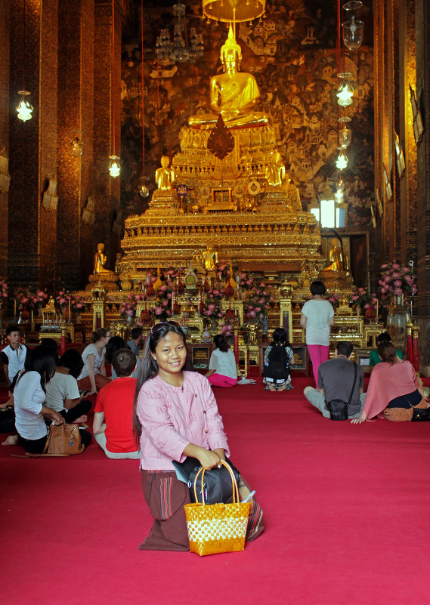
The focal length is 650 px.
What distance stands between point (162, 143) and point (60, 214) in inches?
187

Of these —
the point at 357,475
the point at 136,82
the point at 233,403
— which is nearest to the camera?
the point at 357,475

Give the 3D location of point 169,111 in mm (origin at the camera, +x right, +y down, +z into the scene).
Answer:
(-1291, -5446, 18438)

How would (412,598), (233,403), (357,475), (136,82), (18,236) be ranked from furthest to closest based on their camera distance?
(136,82)
(18,236)
(233,403)
(357,475)
(412,598)

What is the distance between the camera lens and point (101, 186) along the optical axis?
16.3 meters

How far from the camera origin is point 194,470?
254 centimetres

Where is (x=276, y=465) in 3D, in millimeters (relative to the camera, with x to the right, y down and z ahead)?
(370, 988, 3918)

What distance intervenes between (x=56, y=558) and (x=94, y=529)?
0.33m

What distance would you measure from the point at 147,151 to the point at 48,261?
668 cm

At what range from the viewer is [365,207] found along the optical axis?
56.5 ft

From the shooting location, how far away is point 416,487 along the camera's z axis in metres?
3.37

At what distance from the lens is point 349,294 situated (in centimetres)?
1188

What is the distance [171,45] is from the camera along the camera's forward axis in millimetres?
15320

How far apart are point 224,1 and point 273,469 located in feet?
45.4

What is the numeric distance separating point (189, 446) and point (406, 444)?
2345 mm

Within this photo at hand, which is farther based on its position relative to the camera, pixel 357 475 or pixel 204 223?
pixel 204 223

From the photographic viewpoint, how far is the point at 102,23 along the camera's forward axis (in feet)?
55.1

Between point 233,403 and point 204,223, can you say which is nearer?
point 233,403

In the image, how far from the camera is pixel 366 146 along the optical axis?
57.2 feet

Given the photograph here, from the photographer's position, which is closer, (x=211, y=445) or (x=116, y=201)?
(x=211, y=445)

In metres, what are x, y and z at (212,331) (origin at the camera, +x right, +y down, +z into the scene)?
(-0.03, 0.44, 9.73)

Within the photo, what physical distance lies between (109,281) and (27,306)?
7.32 ft

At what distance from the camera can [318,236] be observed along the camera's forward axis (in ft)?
46.2
